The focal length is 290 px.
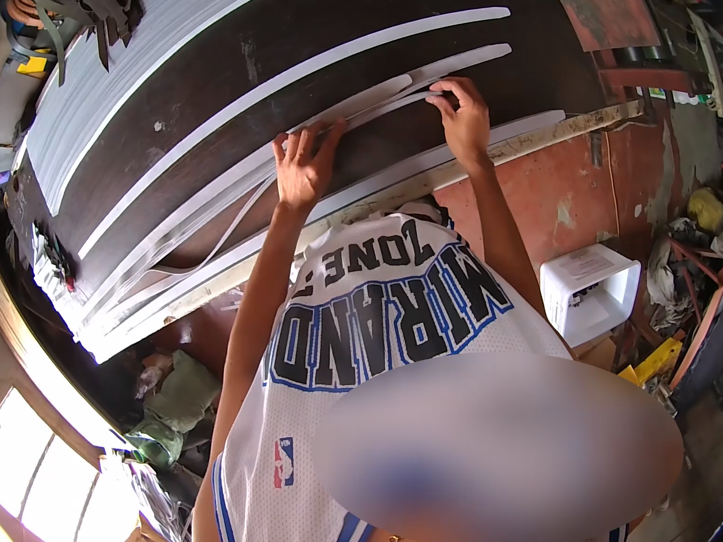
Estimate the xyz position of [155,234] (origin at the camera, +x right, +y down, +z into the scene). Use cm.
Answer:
(-41.0, -7.3, 46.8)

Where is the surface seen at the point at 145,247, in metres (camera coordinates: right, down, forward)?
(-0.454, -0.050, 0.482)

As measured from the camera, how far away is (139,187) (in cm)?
42.6

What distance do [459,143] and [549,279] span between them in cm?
133.0

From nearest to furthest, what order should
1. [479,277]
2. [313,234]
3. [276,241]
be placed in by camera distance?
[479,277]
[276,241]
[313,234]

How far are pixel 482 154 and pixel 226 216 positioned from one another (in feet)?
1.395

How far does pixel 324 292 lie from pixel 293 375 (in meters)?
0.108

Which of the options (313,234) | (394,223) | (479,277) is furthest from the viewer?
(313,234)

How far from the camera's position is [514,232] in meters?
0.359

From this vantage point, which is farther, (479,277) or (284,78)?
(284,78)

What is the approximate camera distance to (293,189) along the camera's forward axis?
0.399 m

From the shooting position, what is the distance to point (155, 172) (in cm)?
41.7

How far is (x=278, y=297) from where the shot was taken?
0.380 meters

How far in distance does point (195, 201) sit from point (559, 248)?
1765 mm

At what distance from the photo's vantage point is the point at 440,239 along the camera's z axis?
30.6cm

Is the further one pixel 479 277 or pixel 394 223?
pixel 394 223

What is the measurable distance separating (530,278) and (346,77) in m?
0.398

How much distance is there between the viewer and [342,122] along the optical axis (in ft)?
1.229

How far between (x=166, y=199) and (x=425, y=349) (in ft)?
1.728

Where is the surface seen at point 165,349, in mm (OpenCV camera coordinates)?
(-1449, 584, 1719)

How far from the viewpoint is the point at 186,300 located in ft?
1.817

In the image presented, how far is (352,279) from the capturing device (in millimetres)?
306
